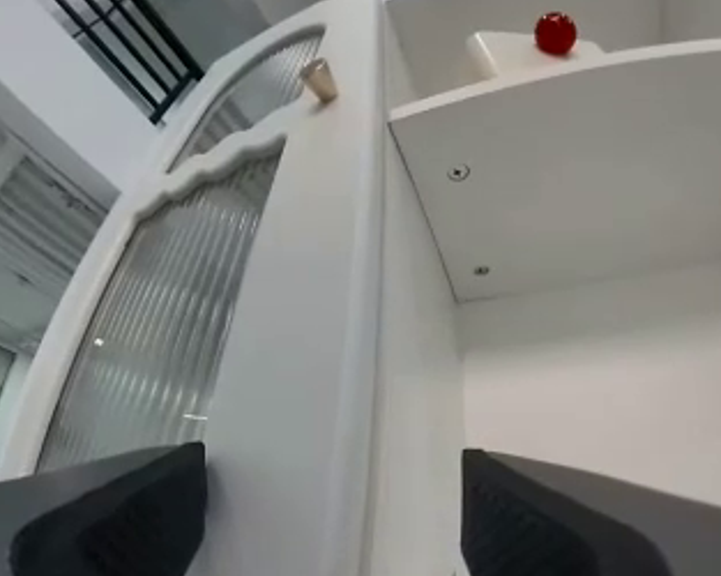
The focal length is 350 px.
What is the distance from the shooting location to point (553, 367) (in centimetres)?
31.4

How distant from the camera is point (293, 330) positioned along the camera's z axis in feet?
0.408

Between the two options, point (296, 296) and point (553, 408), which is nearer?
point (296, 296)

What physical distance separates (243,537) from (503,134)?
0.252m

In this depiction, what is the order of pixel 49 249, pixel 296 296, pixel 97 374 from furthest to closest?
pixel 49 249 → pixel 97 374 → pixel 296 296

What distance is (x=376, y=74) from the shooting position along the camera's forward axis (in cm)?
21.6

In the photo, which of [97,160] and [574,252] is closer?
[574,252]

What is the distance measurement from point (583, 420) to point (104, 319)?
1.331ft

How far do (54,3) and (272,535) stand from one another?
8.342 ft

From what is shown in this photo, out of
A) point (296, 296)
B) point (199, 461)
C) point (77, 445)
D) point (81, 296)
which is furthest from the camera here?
point (81, 296)

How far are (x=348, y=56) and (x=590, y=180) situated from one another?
205 millimetres

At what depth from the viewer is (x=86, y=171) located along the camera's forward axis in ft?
3.957

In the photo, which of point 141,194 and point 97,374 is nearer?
point 97,374

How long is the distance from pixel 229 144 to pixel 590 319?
367 mm

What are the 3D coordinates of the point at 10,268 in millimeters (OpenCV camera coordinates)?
(-3292, -167, 2357)

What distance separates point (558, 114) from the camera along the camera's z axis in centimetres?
19.5

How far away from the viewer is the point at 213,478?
100 mm

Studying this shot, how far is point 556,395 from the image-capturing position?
11.80 inches

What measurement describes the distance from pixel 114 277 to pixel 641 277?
501 mm

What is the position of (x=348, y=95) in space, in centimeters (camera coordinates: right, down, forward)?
(-0.5, -12.2, 20.4)

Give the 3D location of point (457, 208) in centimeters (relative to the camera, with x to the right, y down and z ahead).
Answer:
(7.8, -6.3, 27.2)

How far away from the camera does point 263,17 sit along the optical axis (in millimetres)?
2825

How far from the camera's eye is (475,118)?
206 millimetres
